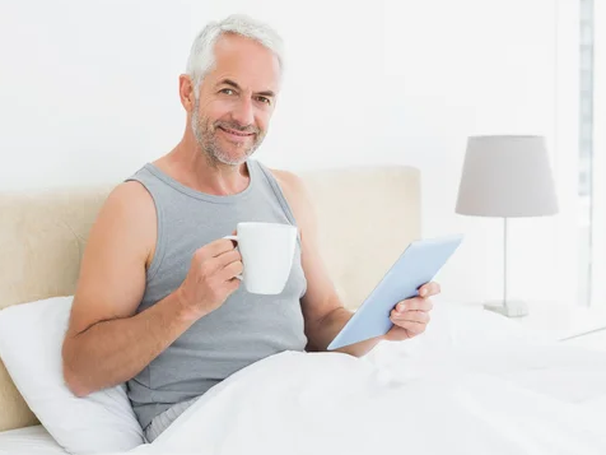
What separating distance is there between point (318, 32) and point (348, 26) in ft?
0.38

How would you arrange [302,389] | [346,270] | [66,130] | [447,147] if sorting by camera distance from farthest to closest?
1. [447,147]
2. [346,270]
3. [66,130]
4. [302,389]

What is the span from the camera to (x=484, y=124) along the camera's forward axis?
10.5ft

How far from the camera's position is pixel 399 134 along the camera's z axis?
2.90 meters

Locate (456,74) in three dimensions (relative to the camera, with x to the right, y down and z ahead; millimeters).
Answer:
(496, -494, 3072)

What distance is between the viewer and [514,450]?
1272 millimetres

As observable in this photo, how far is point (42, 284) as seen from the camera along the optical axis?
1870mm

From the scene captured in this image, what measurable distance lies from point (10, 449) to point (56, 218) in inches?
18.4

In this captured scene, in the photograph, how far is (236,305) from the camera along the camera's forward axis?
1794mm

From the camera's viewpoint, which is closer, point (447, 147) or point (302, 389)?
point (302, 389)

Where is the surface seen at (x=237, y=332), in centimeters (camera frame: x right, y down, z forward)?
(-12, 20, 179)

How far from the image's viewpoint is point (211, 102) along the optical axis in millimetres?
1793

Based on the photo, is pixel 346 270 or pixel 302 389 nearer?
pixel 302 389

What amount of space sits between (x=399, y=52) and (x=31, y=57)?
122cm

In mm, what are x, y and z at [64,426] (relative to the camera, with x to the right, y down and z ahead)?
(-424, 353, 1677)

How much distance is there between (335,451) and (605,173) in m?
2.77

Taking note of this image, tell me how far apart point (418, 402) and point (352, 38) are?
1.56 m

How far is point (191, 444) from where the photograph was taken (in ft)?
4.64

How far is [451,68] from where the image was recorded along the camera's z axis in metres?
3.05

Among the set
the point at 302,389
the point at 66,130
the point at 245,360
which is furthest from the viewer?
the point at 66,130

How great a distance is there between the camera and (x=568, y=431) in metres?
1.37

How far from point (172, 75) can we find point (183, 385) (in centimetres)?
86
